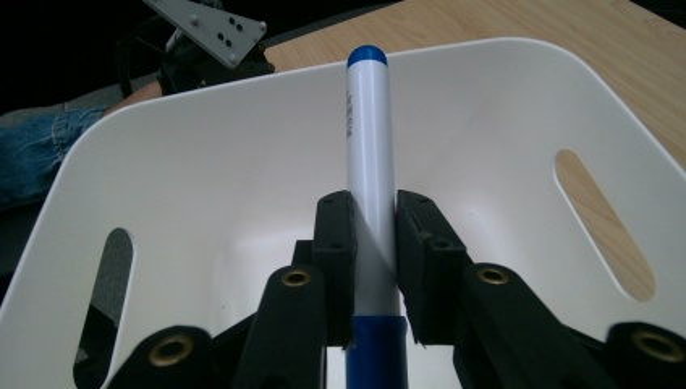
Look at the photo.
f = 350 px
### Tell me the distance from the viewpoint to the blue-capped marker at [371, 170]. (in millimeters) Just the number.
92

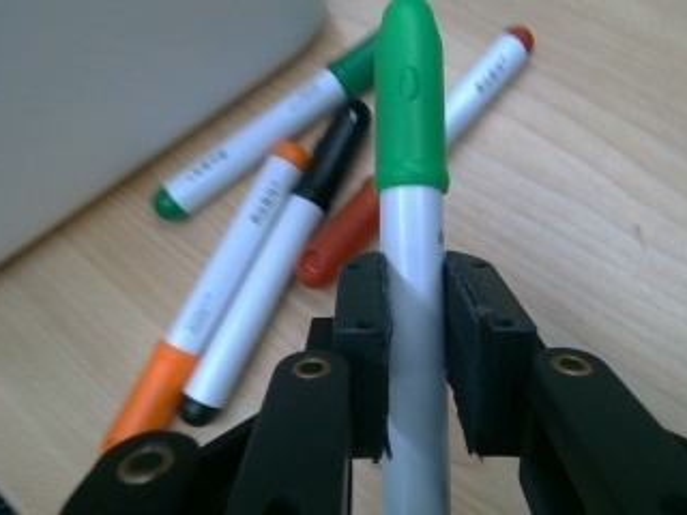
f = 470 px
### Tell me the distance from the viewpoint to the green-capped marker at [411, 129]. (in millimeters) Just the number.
90

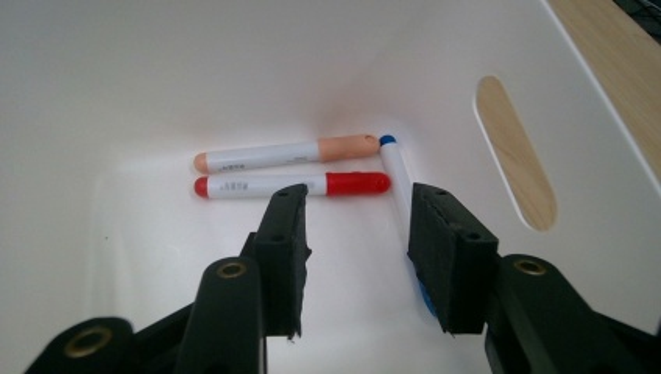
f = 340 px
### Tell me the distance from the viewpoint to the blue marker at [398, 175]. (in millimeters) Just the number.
246

